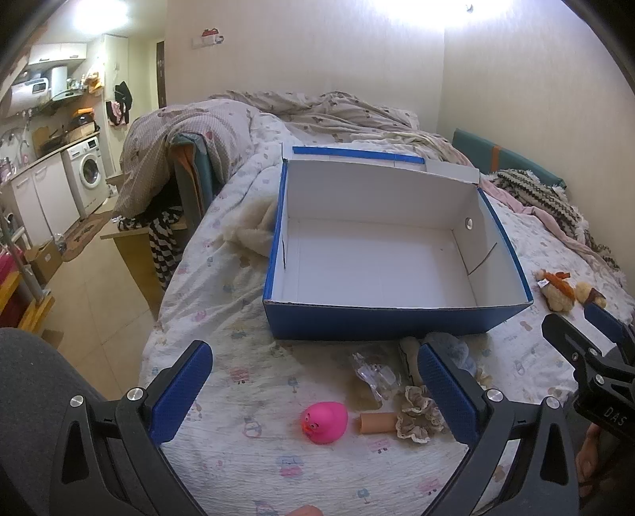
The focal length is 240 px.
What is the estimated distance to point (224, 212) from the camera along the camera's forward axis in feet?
1.65

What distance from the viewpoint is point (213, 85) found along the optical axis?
4.042 ft

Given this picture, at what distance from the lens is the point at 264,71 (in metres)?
1.24

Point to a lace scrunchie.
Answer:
[419,417]

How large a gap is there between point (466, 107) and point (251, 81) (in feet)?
5.00

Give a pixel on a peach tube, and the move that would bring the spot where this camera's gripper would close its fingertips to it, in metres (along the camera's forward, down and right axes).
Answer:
[378,423], offset (0.085, 0.126, 0.067)

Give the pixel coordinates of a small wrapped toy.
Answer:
(373,375)

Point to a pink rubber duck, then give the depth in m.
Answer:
(324, 422), 0.198 m

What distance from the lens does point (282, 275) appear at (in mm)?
329

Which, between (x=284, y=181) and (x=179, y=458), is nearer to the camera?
(x=179, y=458)

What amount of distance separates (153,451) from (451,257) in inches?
18.64

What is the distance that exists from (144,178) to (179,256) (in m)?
0.29

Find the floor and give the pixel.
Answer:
(91, 302)

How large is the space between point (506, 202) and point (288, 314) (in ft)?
3.58

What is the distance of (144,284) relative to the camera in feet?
2.76

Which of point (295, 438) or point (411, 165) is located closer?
point (295, 438)

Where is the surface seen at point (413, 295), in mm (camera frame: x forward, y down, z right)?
(357, 39, 152)

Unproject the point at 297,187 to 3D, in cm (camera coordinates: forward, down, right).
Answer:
(37.4, -13.2, -2.7)

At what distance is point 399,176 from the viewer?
0.35 m

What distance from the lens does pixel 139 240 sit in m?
0.67

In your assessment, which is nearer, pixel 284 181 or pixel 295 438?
pixel 295 438

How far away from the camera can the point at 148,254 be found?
0.71 metres
